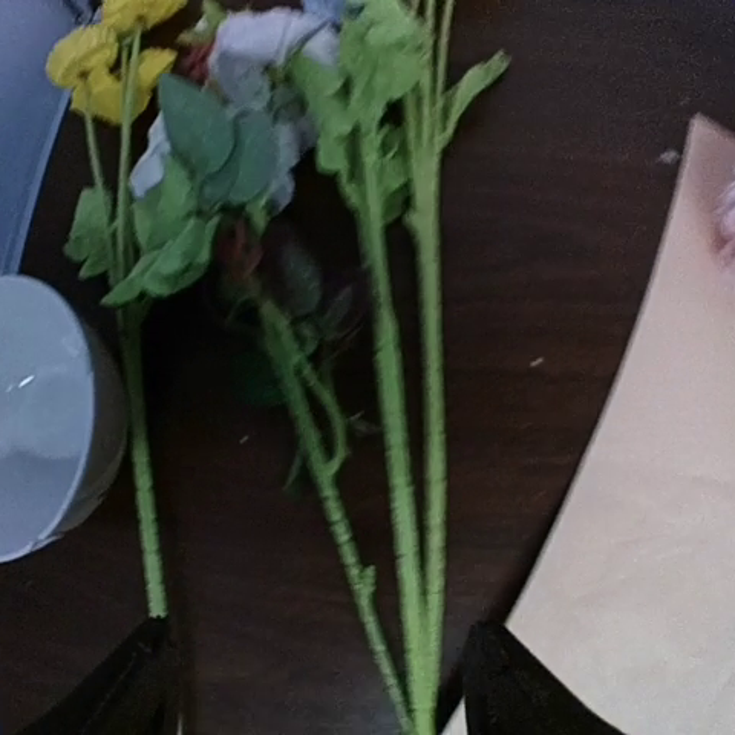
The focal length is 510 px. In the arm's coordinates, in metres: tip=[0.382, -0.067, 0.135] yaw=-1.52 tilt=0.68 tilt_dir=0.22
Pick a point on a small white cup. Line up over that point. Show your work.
Small white cup: pixel (16, 401)
Going straight down, the gripper lands at: (358, 578)
Error right in the image ~ -0.167 m
Error up in the image ~ 0.075 m
Image right, in the arm's axes = (cos(yaw), sin(yaw)) = (cos(-1.52), sin(-1.52)) = (0.051, -0.999)
Image up, in the arm's axes = (-sin(yaw), cos(yaw)) = (0.999, 0.051)
Move = error right * image right + error up * image up = -0.167 * (0.051, -0.999) + 0.075 * (0.999, 0.051) = (0.066, 0.171) m
Target = tip + move = (0.382, -0.067) + (0.066, 0.171) = (0.448, 0.104) m
Distance to move = sqrt(0.066**2 + 0.171**2) = 0.183 m
Lined up to begin with (within 0.02 m)? 0.183 >= 0.02, so no
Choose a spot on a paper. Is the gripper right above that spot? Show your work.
Paper: pixel (656, 605)
Going straight down, the gripper lands at: (358, 578)
Error right in the image ~ 0.130 m
Error up in the image ~ -0.021 m
Image right, in the arm's axes = (cos(yaw), sin(yaw)) = (cos(-1.52), sin(-1.52)) = (0.051, -0.999)
Image up, in the arm's axes = (-sin(yaw), cos(yaw)) = (0.999, 0.051)
Move = error right * image right + error up * image up = 0.130 * (0.051, -0.999) + (-0.021) * (0.999, 0.051) = (-0.014, -0.131) m
Target = tip + move = (0.382, -0.067) + (-0.014, -0.131) = (0.368, -0.198) m
Distance to move = sqrt((-0.014)**2 + (-0.131)**2) = 0.132 m
Lined up (within 0.02 m)? 0.132 >= 0.02, so no
